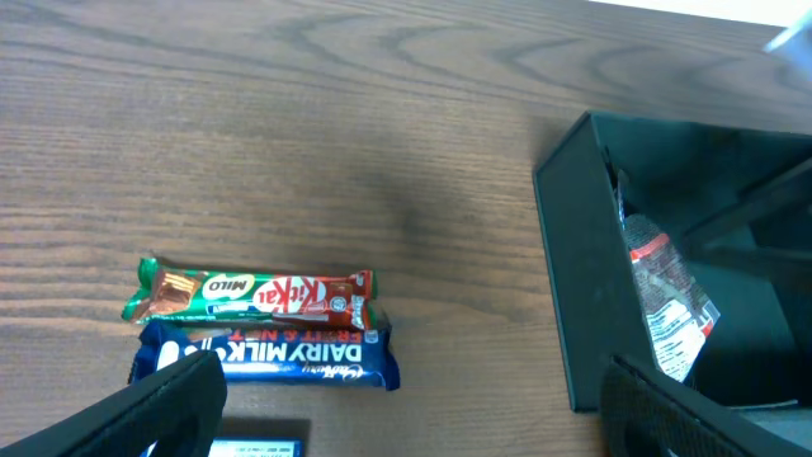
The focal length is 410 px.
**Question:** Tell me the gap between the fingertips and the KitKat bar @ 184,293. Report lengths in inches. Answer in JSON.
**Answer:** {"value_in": 7.2}

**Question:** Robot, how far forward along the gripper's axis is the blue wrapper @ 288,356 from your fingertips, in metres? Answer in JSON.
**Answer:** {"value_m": 0.103}

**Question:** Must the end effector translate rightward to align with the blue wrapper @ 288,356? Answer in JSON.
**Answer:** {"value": false}

